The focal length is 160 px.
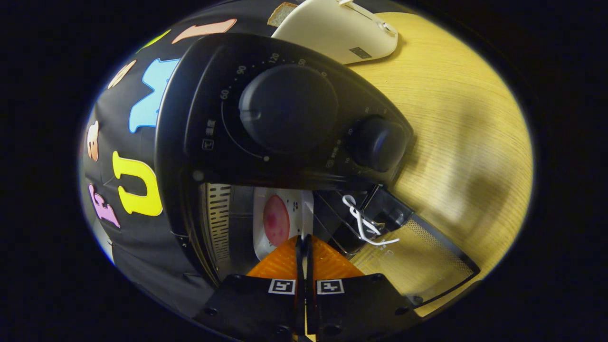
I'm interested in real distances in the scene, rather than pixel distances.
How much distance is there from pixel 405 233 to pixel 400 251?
2.6cm

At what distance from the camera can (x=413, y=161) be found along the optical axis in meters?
0.14

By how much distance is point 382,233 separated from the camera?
0.381 ft

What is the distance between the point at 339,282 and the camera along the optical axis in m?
0.06

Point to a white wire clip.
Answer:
[363, 223]

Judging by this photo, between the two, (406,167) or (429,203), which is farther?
(406,167)

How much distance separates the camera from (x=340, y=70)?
0.06 meters

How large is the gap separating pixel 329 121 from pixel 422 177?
0.13 m

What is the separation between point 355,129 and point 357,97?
0.89 inches

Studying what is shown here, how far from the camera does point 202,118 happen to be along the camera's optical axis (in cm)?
4.6

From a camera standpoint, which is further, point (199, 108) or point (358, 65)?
point (358, 65)

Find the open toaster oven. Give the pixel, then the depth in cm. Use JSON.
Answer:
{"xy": [285, 123], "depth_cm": 5.6}

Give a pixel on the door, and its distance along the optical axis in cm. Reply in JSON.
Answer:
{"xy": [418, 256], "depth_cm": 11.2}

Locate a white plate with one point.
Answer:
(260, 223)

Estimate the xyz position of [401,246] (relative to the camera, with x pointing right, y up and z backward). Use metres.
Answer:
(0.105, -0.089, -0.134)

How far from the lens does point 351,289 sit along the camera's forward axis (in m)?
0.06

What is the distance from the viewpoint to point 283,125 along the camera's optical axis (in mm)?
56

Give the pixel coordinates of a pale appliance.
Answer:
[342, 33]

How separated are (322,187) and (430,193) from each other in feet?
0.38

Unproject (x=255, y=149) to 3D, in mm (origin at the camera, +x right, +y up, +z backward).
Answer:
(-22, 14, -63)

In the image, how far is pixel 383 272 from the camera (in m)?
0.14

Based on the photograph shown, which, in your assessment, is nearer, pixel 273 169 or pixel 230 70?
pixel 230 70
